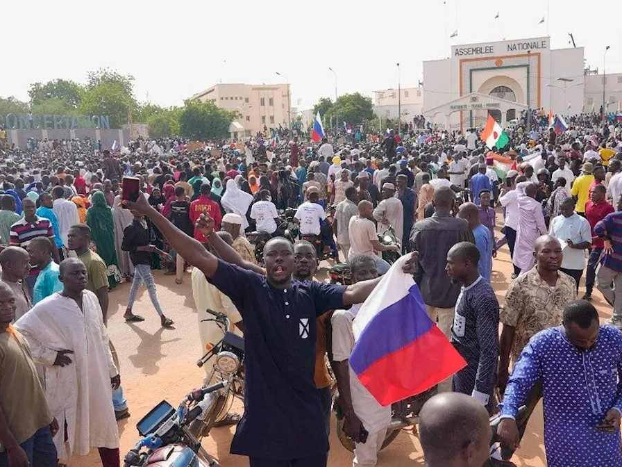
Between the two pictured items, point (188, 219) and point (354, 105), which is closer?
point (188, 219)

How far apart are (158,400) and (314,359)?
359 centimetres

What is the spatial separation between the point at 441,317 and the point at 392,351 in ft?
8.99

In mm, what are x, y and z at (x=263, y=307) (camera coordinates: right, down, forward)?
(-237, 368, 3109)

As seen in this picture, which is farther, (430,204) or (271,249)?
(430,204)

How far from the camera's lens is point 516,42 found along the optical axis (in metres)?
60.1

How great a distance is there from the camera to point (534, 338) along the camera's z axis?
3.31m

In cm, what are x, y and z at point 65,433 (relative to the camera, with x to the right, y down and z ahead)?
(-170, 138, 433)

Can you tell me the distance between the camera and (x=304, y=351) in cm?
314

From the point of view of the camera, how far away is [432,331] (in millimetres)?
3421

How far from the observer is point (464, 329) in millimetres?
4273

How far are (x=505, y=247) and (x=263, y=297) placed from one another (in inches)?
435

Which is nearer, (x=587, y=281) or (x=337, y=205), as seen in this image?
(x=587, y=281)

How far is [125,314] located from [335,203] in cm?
508

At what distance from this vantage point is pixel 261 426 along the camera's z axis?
310 cm

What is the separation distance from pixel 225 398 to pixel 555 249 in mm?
2702

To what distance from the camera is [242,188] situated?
1351 cm

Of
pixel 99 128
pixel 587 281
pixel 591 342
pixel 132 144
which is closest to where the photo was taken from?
pixel 591 342

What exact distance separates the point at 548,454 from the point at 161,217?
2.38 meters

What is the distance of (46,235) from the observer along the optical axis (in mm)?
8007

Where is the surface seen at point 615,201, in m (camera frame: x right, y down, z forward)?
(5.20, -0.55, 10.61)

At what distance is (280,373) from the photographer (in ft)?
10.2

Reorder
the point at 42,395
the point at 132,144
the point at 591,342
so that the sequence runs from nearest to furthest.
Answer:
the point at 591,342 < the point at 42,395 < the point at 132,144
